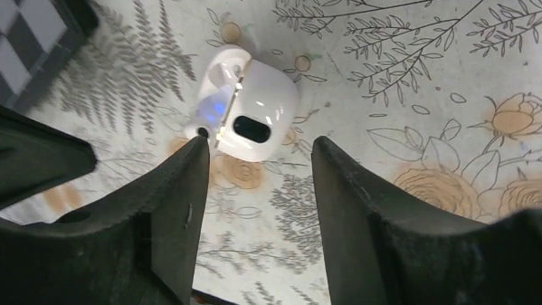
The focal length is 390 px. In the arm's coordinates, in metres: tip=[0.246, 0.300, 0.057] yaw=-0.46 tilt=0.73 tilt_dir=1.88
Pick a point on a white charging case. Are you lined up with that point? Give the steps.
White charging case: at (249, 93)
Going straight down, the gripper lands at: (318, 100)
Gap right in the picture ≈ -0.031 m
Gap up in the picture ≈ 0.002 m
Picture right, in the arm's axes = (cos(yaw), sin(yaw)) = (cos(-0.46), sin(-0.46)) = (0.896, -0.444)
Picture up, in the arm's axes = (-sin(yaw), cos(yaw)) = (0.444, 0.896)
Move = gap right × picture right + gap up × picture up = -0.031 × (0.896, -0.444) + 0.002 × (0.444, 0.896) = (-0.027, 0.016) m
Goal = tip + move = (0.246, 0.300) + (-0.027, 0.016) = (0.219, 0.316) m
Distance to move = √((-0.027)² + 0.016²) = 0.031 m
Lined up (within 0.02 m)? 0.031 ≥ 0.02, so no
